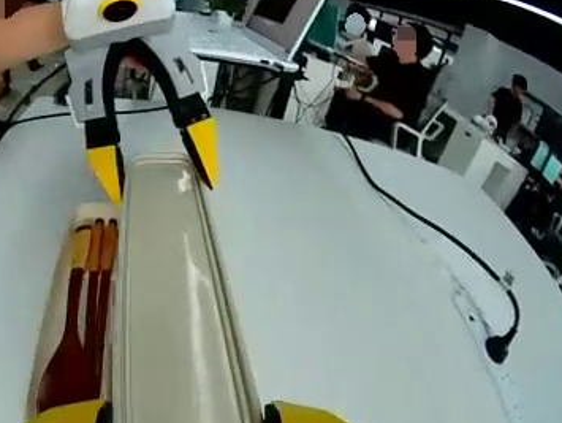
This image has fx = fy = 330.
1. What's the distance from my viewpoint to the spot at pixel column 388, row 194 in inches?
The depth is 20.3 inches.
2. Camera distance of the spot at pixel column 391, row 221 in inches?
About 18.7 inches from the camera.
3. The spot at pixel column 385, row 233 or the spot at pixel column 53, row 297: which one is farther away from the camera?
The spot at pixel column 385, row 233, I'd say.
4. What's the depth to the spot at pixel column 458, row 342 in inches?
The depth is 12.5 inches.
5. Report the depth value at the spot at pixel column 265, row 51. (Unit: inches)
Estimated at 23.5 inches.
